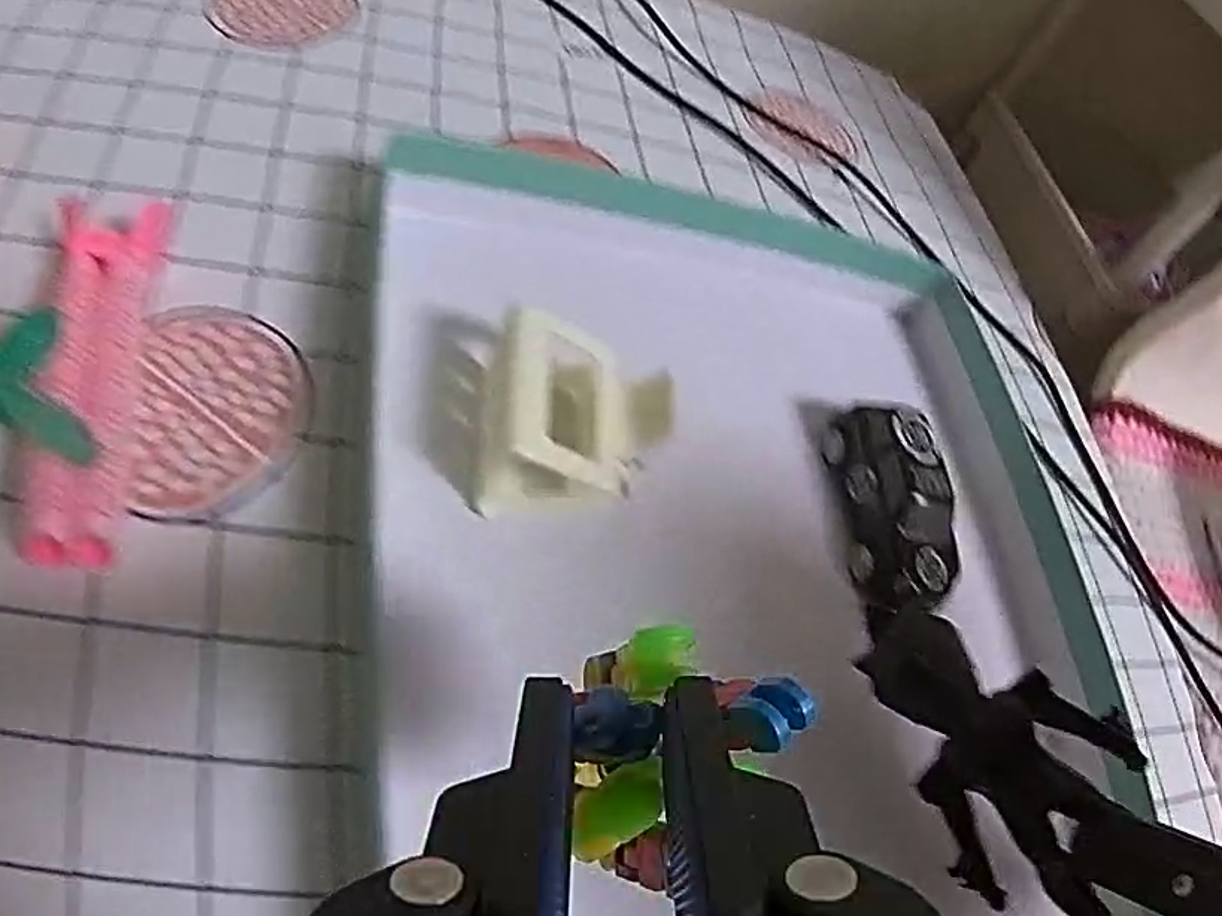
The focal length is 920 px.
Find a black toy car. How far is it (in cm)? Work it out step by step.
Pixel: (879, 451)
Endpoints: (844, 517), (952, 492)
Size in the image = sqrt((952 - 844)**2 + (517 - 492)**2) = 111 px
True size ~ 3.5 cm
Distance = focal length * true size / size in the image = 920 * 3.5 / 111 = 29.0 cm
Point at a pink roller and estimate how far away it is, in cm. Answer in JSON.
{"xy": [108, 263], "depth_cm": 21.2}
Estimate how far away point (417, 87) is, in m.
0.34
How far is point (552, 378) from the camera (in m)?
0.24
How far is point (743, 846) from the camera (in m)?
0.08
